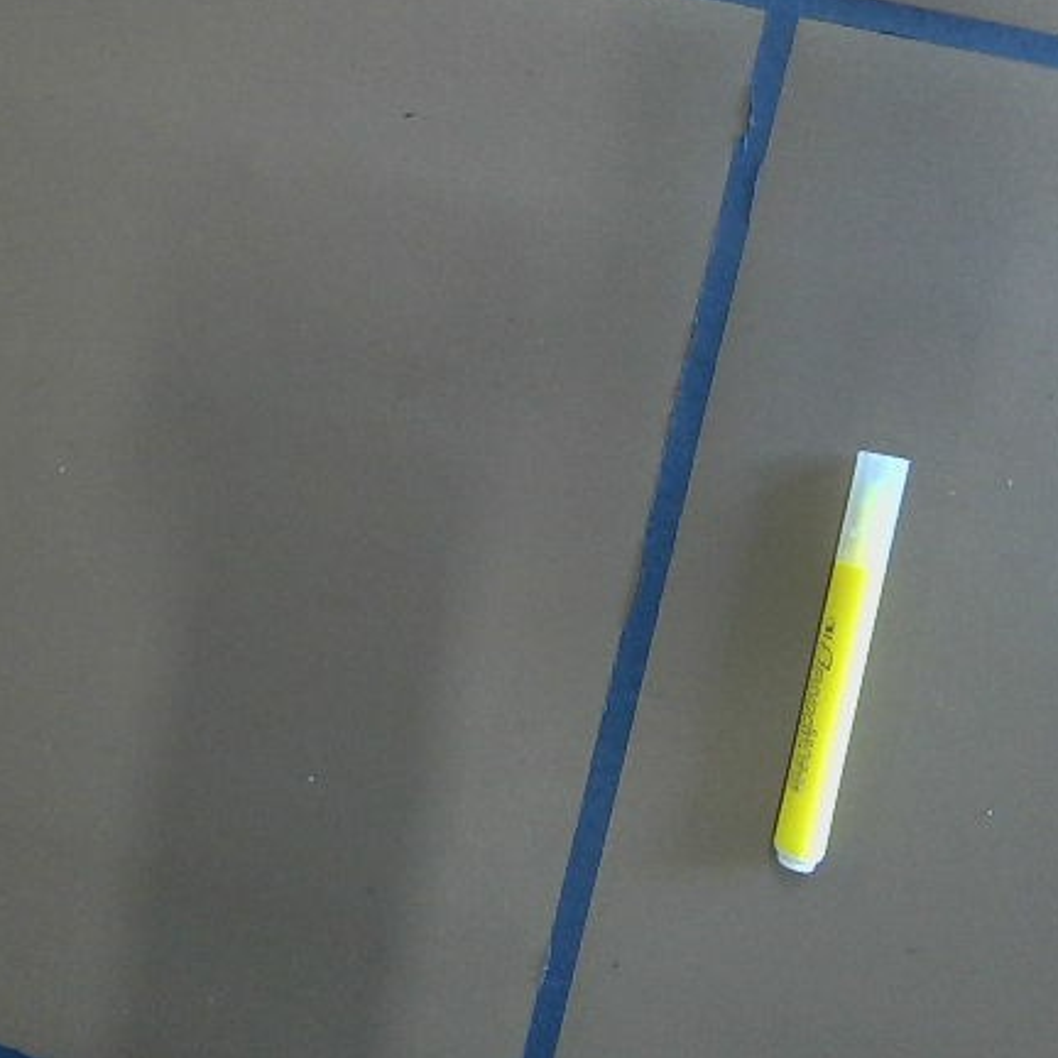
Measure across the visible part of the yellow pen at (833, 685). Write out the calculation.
Actual size ~ 13.1 cm
Opposite edges: (793, 870), (883, 456)
Apparent size = sqrt((883 - 793)**2 + (870 - 456)**2) = 424 px
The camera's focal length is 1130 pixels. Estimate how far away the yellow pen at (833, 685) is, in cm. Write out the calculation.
Distance from the camera = focal length * actual size / apparent size = 1130 * 13.1 / 424 = 34.9 cm
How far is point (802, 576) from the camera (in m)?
0.36
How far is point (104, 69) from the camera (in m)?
0.37
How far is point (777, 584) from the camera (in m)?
0.36
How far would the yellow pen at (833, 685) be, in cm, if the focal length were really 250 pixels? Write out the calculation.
Distance from the camera = focal length * actual size / apparent size = 250 * 13.1 / 424 = 7.7 cm
